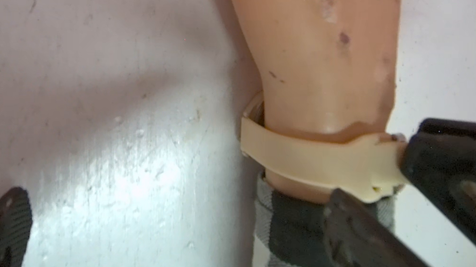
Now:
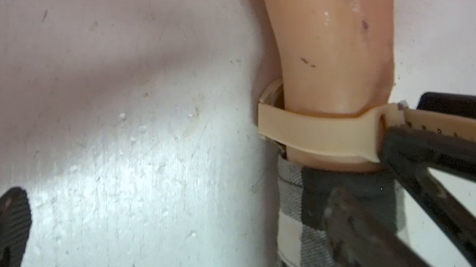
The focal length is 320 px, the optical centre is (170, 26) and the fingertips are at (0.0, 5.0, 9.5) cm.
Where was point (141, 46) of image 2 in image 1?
[140, 42]
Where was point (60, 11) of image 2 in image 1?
[50, 1]
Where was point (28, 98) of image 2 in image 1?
[12, 99]
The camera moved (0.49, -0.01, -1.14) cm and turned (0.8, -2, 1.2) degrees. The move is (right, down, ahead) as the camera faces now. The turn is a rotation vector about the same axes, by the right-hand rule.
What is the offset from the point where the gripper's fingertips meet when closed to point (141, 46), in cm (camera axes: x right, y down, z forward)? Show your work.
Same point in image 1: (140, 42)
Lens distortion: small
Without the rotation = (140, 42) rotated by (-0.8, 2, -1.2) degrees = (152, 47)
Shift in x = 152 - 141 = 11 px
Pixels from centre = 152 - 170 = -18 px
Depth = (focal length * move right - pixels from centre * move ahead) / shift = (320 * 0.49 - (-18) * (-1.14)) / 11 = (156.8 - 20.52) / 11 = 136.28 / 11 = 12.4 cm
Right of the camera = (x - centre x) * depth / focal length = (141 - 170) * 12.4 / 320 = -1.1 cm
Down from the camera = (y - centre y) * depth / focal length = (46 - 26) * 12.4 / 320 = 0.8 cm
Offset = (right, down, depth) - fingertips = (-1.1, 0.8, 12.4) - (0.0, 5.0, 9.5) = (-1.1, -4.2, 2.9) cm
Would closing now pinch that exact spot? no
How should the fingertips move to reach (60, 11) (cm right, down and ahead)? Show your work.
Same point in image 1: (50, 1)
Lens distortion: small
Without the rotation = (50, 1) rotated by (-0.8, 2, -1.2) degrees = (62, 8)
Shift in y = 8 - 11 = -3 px, too small to triangulate
Estimated depth ~ 11.1 cm
Right of the camera = (x - centre x) * depth / focal length = (60 - 170) * 11.1 / 320 = -3.8 cm
Down from the camera = (y - centre y) * depth / focal length = (11 - 26) * 11.1 / 320 = -0.5 cm
Offset = (right, down, depth) - fingertips = (-3.8, -0.5, 11.1) - (0.0, 5.0, 9.5) = (-3.8, -5.5, 1.6) cm
Would closing now pinch that exact spot? no
